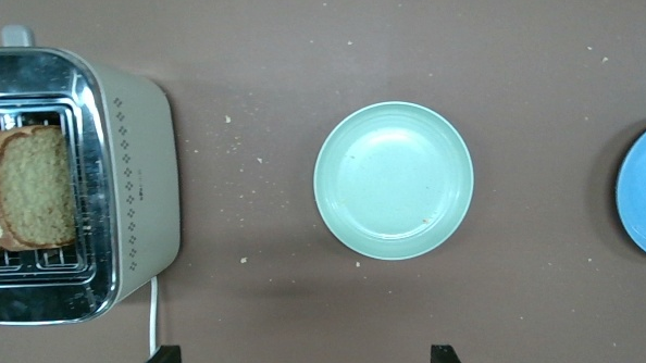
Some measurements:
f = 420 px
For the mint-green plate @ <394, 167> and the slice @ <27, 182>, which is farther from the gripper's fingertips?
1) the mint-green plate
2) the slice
1
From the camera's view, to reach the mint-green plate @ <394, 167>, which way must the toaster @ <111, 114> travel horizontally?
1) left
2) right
2
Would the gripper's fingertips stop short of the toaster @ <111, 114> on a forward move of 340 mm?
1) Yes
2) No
2
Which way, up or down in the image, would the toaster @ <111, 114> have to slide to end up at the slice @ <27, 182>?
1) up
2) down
2
